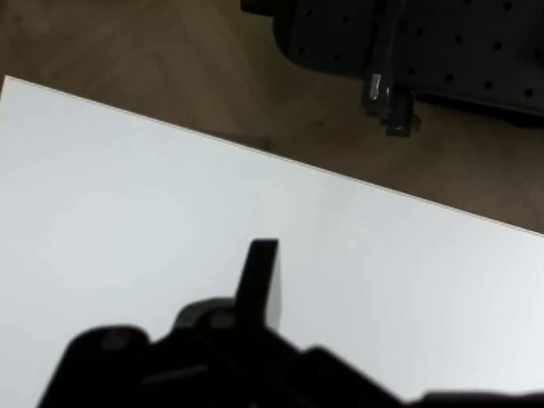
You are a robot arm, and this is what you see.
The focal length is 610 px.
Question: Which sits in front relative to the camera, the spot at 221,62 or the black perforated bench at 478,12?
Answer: the black perforated bench at 478,12

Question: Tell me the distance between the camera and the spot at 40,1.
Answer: approx. 1536 mm

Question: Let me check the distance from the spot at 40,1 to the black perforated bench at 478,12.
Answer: approx. 1293 mm

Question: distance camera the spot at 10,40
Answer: approx. 1566 mm

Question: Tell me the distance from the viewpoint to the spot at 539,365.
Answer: approx. 503 mm

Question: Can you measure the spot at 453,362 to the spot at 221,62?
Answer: approx. 1037 mm

